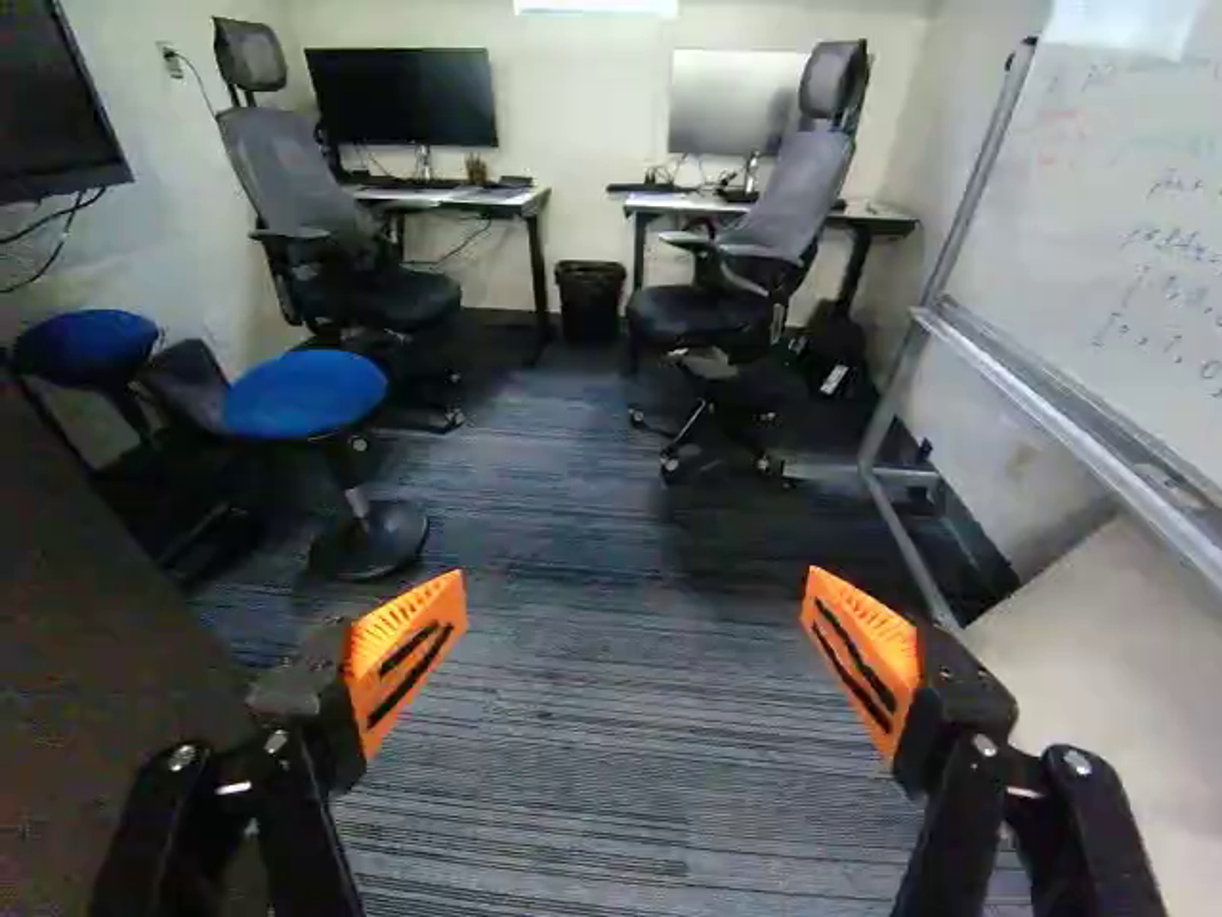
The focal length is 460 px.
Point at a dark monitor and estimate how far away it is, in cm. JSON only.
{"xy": [379, 94], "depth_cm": 201.1}
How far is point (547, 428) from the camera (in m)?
1.920
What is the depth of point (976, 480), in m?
1.410
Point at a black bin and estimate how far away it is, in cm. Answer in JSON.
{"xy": [592, 285], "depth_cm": 245.7}
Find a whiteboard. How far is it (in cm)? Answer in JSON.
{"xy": [1089, 262], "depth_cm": 76.8}
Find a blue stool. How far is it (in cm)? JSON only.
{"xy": [308, 396], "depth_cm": 98.3}
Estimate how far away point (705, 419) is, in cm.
199.1
